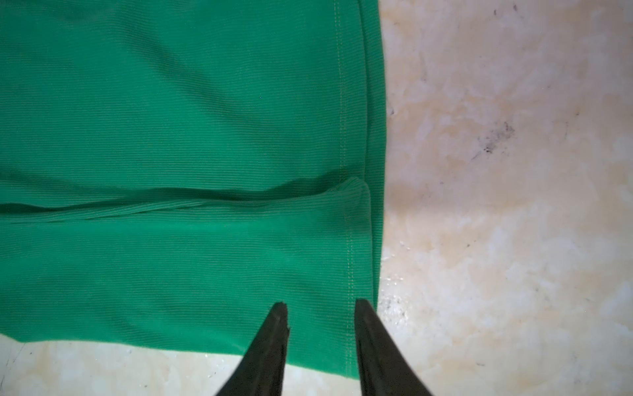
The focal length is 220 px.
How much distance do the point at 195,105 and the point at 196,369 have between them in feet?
0.593

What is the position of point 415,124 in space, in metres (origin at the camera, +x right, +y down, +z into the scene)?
(0.060, -0.040, 0.140)

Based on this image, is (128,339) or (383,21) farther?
(128,339)

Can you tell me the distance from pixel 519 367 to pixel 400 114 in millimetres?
179

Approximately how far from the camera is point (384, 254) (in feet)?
0.491

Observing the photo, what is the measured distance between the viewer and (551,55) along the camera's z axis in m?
0.131

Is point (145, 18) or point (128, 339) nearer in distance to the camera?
point (145, 18)

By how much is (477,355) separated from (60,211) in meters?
0.306

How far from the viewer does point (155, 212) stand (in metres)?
0.150

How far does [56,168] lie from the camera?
0.517 feet

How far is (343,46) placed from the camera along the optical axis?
0.448 feet

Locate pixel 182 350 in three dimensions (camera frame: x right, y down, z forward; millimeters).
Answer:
(-103, 110, 165)

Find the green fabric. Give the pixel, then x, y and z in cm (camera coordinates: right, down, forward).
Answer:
[171, 137], at (-10.1, -3.5, 15.0)

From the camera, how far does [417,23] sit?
13.5cm

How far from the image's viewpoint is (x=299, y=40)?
0.138 metres

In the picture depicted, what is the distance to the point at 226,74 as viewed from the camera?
14.3 centimetres

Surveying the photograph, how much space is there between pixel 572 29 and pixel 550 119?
1.91 inches

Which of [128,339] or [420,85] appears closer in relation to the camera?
[420,85]
